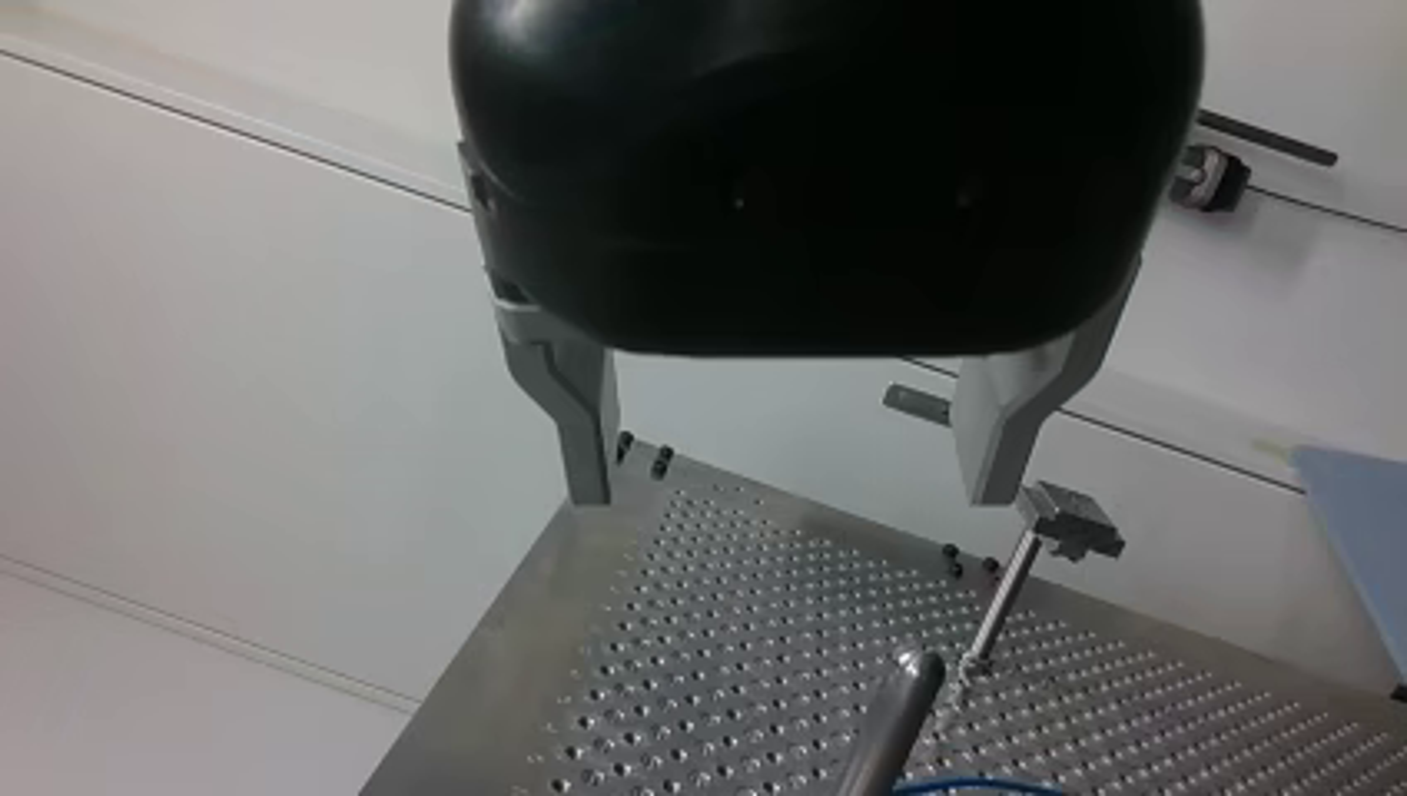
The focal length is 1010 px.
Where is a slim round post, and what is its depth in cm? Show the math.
Pixel: (897, 711)
Edges: (866, 714), (917, 737)
Apparent size = √((917 − 866)² + (737 − 714)²) = 56 px
True size ≈ 1.2 cm
Distance from the camera = focal length × true size ÷ apparent size = 1010 × 1.2 ÷ 56 = 21.6 cm
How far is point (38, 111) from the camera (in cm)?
116.5
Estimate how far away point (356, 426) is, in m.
1.243
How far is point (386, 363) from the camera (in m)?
1.212
